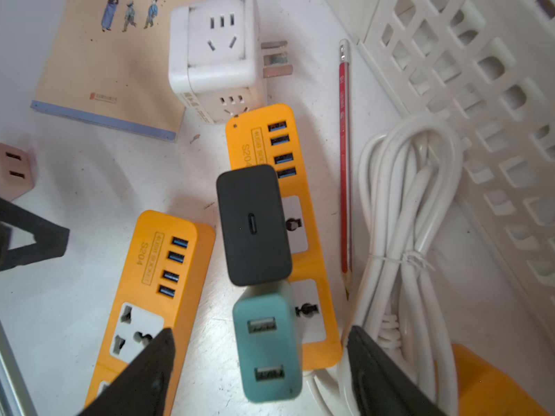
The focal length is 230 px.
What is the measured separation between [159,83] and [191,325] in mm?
194

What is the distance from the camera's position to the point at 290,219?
0.491 ft

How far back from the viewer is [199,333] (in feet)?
0.58

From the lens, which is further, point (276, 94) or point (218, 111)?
point (276, 94)

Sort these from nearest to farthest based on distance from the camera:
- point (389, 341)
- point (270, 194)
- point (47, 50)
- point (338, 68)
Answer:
point (270, 194) → point (389, 341) → point (338, 68) → point (47, 50)

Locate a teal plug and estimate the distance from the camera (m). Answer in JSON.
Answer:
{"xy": [269, 342], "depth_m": 0.100}

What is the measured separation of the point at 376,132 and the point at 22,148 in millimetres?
322

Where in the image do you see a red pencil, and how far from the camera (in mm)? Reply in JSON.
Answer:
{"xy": [343, 154], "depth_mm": 182}

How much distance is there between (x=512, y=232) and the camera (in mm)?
144

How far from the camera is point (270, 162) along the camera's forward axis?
15.6cm

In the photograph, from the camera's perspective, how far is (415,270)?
14.0 cm

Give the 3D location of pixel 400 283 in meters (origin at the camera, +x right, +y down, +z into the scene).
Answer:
(0.075, 0.043, 0.147)

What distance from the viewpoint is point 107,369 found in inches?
5.88

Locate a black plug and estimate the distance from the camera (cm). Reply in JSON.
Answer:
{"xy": [254, 223], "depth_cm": 10.2}

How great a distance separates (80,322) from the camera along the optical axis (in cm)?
18.3

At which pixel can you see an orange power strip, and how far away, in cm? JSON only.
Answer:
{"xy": [256, 144], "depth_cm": 15.9}

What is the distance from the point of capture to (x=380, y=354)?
0.257 feet

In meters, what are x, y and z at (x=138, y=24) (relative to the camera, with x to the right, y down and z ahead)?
(-0.132, -0.162, 0.211)

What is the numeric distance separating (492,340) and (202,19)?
0.877 ft

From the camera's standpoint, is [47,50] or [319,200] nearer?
[319,200]

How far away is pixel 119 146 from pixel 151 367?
0.624 feet
